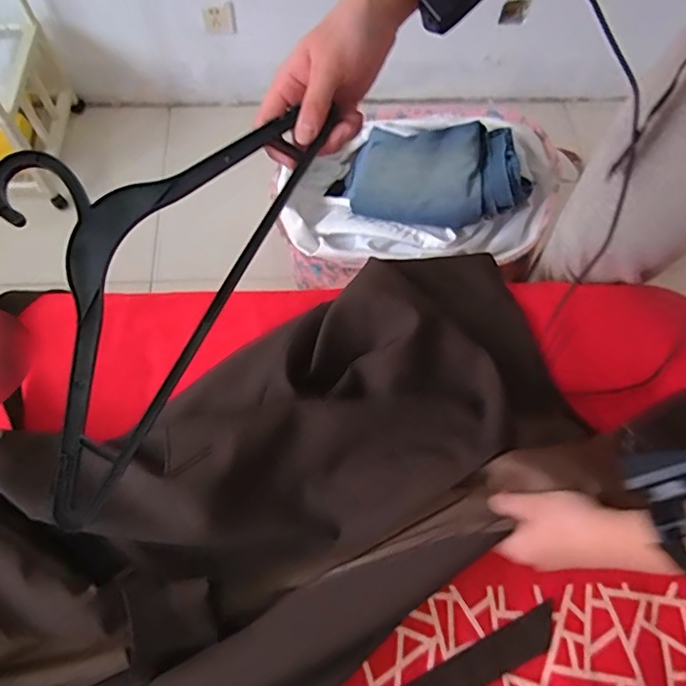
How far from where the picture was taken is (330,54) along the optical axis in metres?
0.410

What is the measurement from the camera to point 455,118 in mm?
1085

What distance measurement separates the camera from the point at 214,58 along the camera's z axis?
1431mm

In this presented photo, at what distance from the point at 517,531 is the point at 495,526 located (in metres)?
0.023

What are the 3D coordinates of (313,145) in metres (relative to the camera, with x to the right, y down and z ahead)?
(-0.025, -0.164, 0.431)

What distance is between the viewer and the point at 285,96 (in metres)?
0.437

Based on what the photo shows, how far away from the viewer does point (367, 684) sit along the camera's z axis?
60.6cm

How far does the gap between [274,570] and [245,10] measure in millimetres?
1386

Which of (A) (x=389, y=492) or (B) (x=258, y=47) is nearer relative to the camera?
(A) (x=389, y=492)

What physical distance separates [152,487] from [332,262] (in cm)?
52.7

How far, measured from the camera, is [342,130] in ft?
1.425

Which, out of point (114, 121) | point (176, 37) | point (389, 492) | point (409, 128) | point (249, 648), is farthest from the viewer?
point (114, 121)

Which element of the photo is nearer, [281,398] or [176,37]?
[281,398]

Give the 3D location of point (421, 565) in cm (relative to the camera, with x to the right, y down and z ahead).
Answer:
(7.8, 22.6, 56.1)

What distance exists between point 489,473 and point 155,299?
1.685ft

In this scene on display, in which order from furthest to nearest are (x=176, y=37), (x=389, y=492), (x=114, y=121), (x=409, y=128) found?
(x=114, y=121) → (x=176, y=37) → (x=409, y=128) → (x=389, y=492)

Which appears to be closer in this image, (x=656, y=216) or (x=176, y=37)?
(x=656, y=216)

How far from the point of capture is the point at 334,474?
630 millimetres

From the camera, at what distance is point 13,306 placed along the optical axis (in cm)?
72.5

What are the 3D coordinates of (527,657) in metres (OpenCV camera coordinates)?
(0.203, 0.348, 0.626)

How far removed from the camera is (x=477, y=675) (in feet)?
2.017

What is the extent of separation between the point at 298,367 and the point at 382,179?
45.8 cm

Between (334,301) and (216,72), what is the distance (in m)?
1.086
